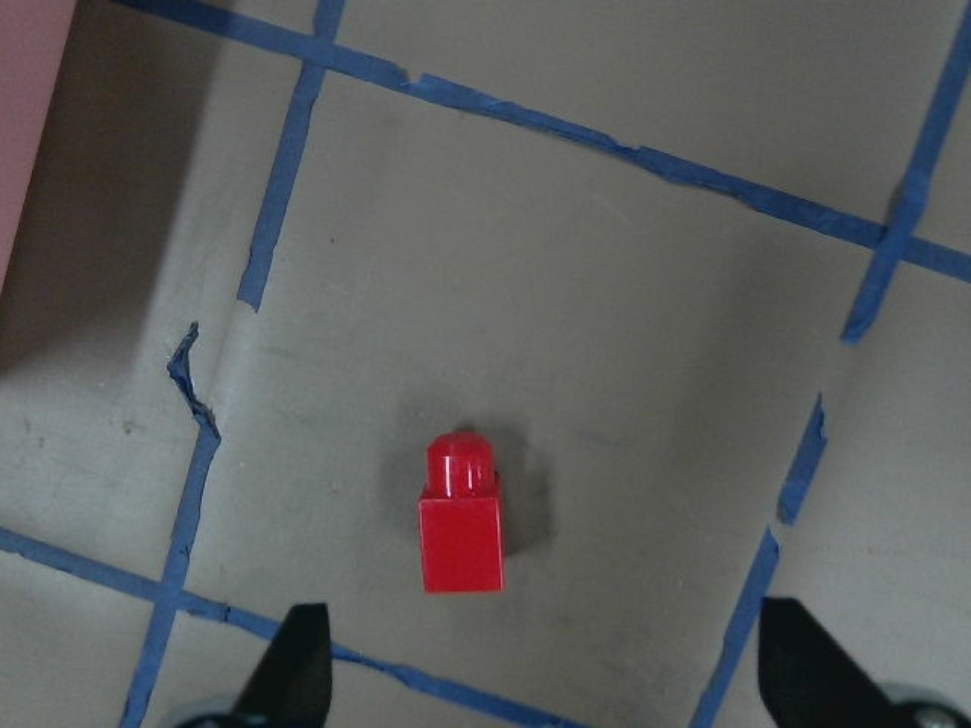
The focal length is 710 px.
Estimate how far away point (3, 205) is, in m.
0.271
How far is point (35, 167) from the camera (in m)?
0.286
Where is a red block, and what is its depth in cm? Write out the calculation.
Location: (460, 519)
Edges: (456, 432), (463, 590)
Size in the image = sqrt((463 - 456)**2 + (590 - 432)**2) = 158 px
True size ~ 6.0 cm
Distance from the camera = focal length * true size / size in the image = 710 * 6.0 / 158 = 27.0 cm
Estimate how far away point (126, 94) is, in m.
0.280
